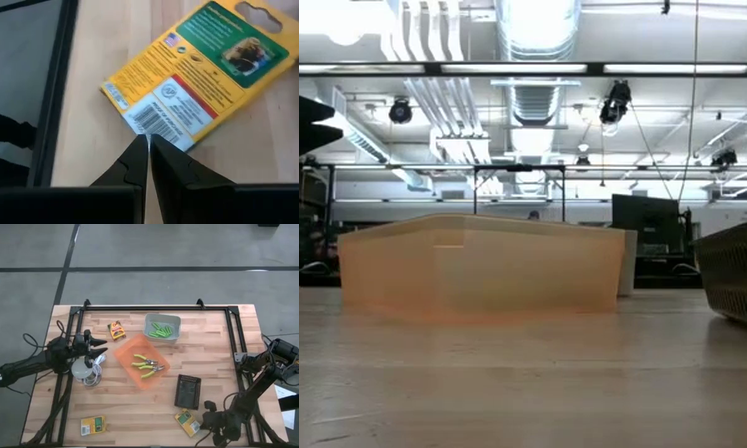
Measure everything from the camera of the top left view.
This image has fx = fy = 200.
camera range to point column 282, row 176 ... 11.3 cm
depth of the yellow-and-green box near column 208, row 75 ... 12.8 cm
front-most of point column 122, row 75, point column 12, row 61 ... point column 122, row 75
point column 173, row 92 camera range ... 13.0 cm
